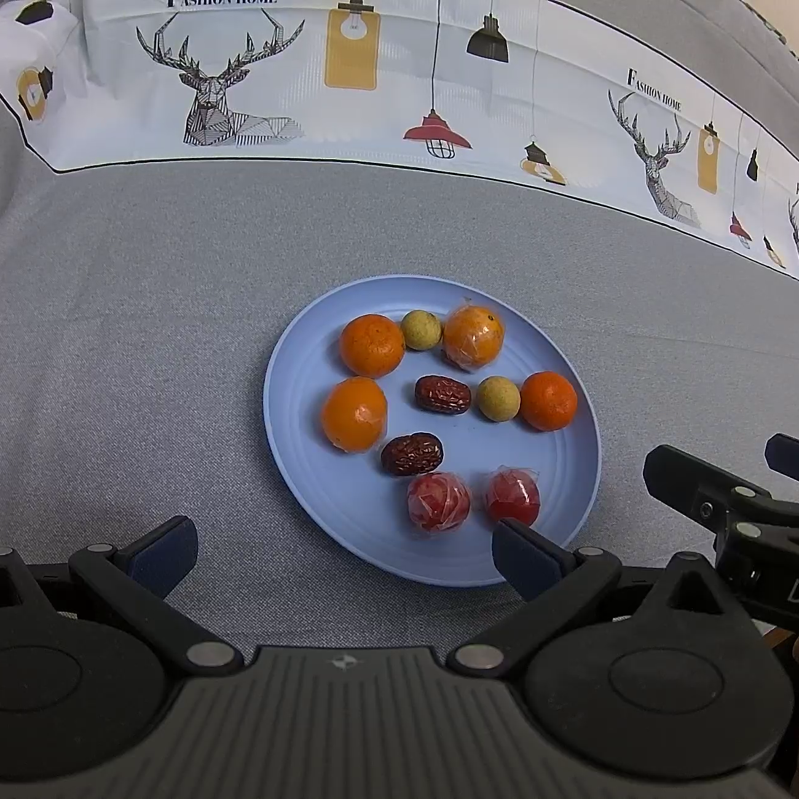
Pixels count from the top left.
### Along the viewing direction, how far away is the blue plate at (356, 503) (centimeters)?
That's 22.8 centimeters.

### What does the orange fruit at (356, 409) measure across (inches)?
Probably around 1.3 inches.

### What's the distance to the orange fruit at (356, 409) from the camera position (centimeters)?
Its depth is about 22.7 centimeters.

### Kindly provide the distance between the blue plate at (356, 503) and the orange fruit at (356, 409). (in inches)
1.9 inches or so.

